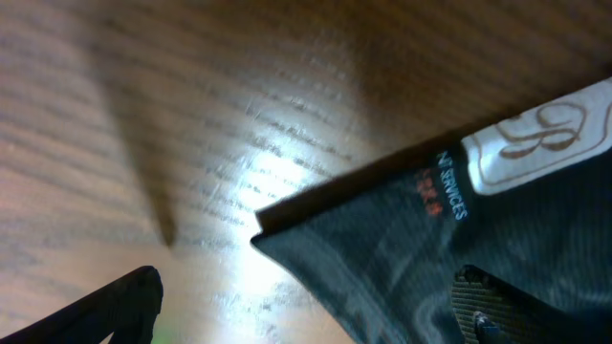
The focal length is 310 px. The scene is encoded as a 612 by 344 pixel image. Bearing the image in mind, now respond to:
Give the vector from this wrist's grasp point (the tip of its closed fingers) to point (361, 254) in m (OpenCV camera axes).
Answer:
(0.019, -0.006, 0.008)

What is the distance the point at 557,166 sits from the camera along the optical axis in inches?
3.32

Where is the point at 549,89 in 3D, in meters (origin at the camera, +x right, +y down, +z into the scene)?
(0.059, -0.020, 0.075)

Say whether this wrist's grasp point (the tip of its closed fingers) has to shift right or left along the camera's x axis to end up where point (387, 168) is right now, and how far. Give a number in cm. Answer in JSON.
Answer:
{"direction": "right", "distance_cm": 2.3}

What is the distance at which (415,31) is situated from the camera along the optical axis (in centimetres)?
6.7

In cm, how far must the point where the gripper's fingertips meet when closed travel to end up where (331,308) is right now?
3.2

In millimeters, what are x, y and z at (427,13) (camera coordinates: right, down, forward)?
(25, -34, 66)

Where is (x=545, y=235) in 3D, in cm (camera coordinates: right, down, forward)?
(7.6, 2.0, 9.8)

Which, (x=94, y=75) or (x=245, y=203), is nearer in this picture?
(x=94, y=75)

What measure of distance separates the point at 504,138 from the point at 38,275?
0.161m

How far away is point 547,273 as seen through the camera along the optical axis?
108 mm

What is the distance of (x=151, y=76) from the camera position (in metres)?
0.073

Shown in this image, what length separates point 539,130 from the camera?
79 millimetres

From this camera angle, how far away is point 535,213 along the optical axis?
0.093 metres

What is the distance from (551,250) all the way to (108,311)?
13.0cm

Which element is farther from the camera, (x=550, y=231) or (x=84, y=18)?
(x=550, y=231)

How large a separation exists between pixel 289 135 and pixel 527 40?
0.193 feet

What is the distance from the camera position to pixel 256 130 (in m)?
0.081

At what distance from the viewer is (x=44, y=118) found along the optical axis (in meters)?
0.078

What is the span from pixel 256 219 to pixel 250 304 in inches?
1.81

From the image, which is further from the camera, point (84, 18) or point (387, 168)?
point (387, 168)

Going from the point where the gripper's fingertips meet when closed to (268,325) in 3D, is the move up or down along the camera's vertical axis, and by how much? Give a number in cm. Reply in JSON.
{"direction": "down", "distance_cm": 3.1}

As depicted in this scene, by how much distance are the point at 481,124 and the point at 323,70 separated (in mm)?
43

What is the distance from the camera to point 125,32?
6.7 centimetres

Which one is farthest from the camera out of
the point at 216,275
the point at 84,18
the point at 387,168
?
the point at 216,275

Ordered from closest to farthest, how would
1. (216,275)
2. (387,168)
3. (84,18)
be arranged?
(84,18), (387,168), (216,275)

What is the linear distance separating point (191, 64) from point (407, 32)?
49 millimetres
